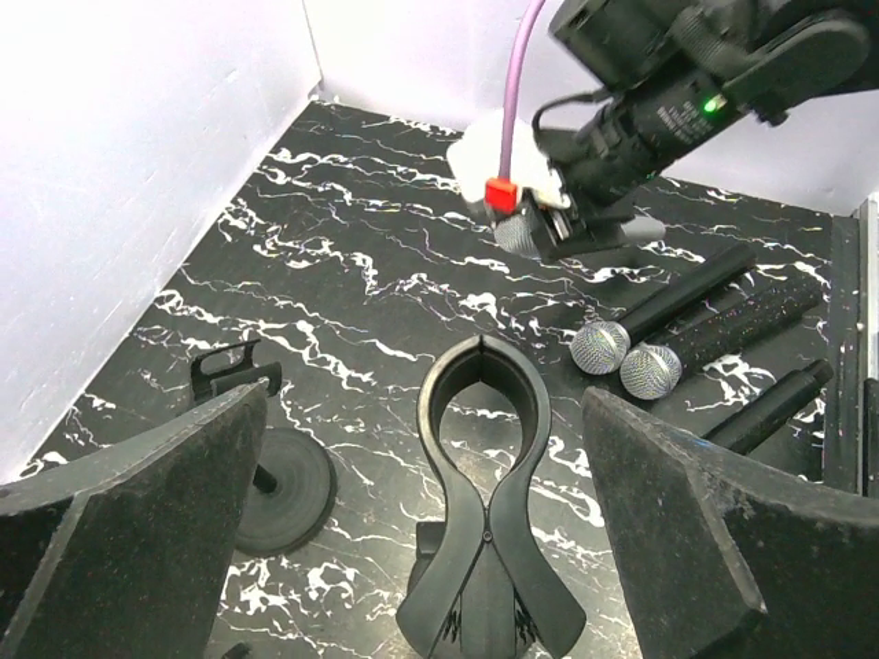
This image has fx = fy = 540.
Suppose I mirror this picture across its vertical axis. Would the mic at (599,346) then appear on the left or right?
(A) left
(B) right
A
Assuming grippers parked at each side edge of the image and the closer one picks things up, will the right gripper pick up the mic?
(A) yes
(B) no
A
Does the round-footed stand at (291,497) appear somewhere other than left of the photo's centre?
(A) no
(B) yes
A
